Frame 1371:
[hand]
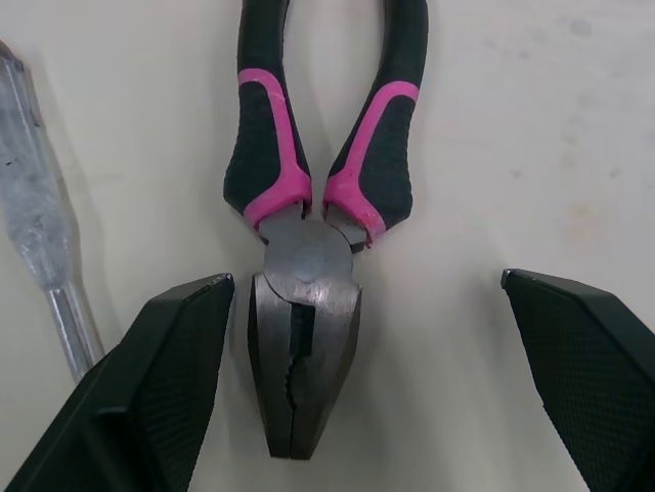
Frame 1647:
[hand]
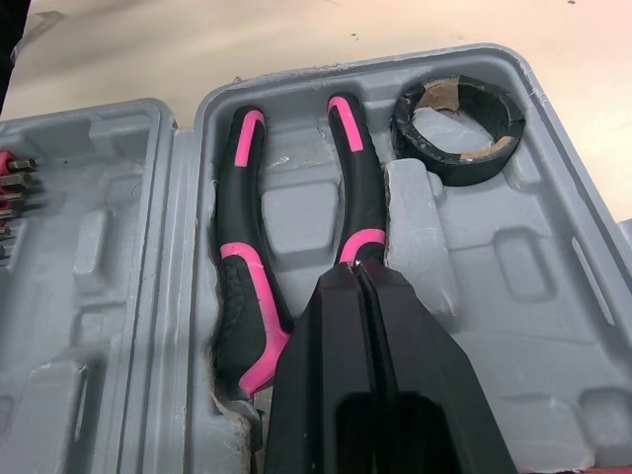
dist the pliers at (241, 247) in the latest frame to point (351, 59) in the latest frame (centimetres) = 11.4
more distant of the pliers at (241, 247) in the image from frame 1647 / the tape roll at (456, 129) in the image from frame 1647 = tape roll
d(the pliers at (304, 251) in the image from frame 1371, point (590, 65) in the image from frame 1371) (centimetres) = 11.5
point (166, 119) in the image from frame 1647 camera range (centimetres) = 14.7
